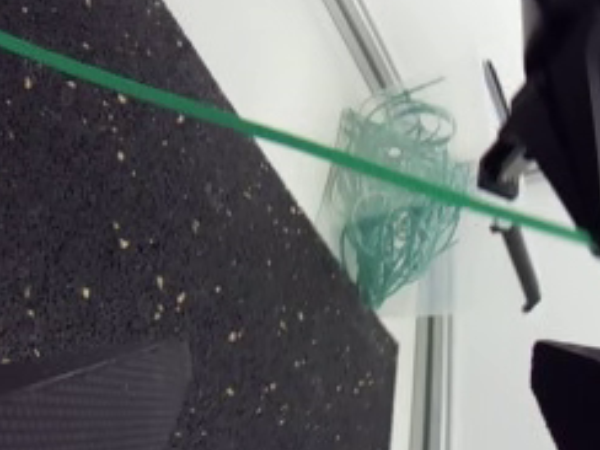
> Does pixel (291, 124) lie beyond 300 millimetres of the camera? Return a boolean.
True
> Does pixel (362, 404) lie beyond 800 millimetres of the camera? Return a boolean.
False
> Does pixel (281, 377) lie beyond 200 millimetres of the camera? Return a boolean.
True
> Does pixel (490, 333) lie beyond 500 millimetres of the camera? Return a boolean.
True
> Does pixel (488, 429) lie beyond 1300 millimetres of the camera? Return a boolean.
False
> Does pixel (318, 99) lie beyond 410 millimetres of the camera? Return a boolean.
True
